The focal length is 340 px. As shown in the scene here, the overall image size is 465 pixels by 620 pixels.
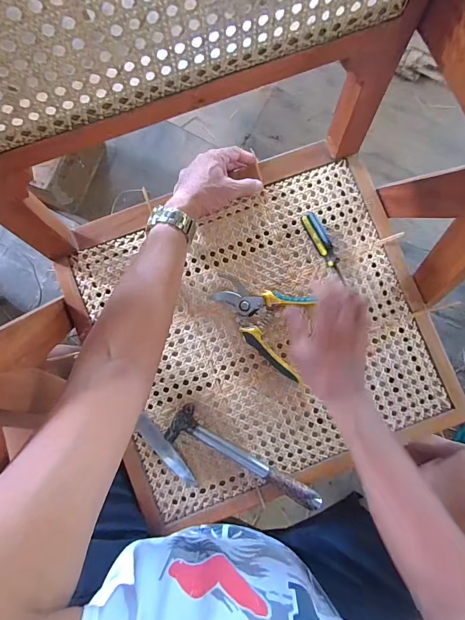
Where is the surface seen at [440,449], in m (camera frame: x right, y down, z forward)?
(0.306, 0.206, 0.501)

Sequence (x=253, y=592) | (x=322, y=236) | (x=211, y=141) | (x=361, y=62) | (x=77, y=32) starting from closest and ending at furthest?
(x=77, y=32), (x=253, y=592), (x=361, y=62), (x=322, y=236), (x=211, y=141)

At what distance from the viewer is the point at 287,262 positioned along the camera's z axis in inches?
20.62

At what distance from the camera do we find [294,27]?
306 mm

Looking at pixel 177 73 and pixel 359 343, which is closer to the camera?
pixel 177 73

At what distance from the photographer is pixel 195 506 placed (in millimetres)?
495

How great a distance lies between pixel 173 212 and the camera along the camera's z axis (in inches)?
17.01

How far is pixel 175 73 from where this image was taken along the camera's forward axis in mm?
304

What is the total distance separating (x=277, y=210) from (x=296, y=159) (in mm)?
89

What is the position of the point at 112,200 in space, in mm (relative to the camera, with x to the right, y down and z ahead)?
(-360, -328, 1024)

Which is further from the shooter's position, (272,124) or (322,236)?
(272,124)

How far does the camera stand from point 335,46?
1.129 feet

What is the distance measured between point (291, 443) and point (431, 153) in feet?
3.081

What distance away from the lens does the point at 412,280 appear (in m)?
0.521

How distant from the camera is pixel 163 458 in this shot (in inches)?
19.65

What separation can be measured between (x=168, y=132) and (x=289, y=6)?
0.806m

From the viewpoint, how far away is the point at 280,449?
501 millimetres

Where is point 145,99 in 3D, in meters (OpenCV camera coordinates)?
(-0.081, -0.197, 0.318)

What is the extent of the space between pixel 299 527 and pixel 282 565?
215mm

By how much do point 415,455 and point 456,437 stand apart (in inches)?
22.17

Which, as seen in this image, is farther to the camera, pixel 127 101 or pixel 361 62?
pixel 361 62

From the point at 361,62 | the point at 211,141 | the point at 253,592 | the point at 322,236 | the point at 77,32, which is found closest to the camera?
the point at 77,32

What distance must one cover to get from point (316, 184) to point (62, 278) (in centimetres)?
41.6
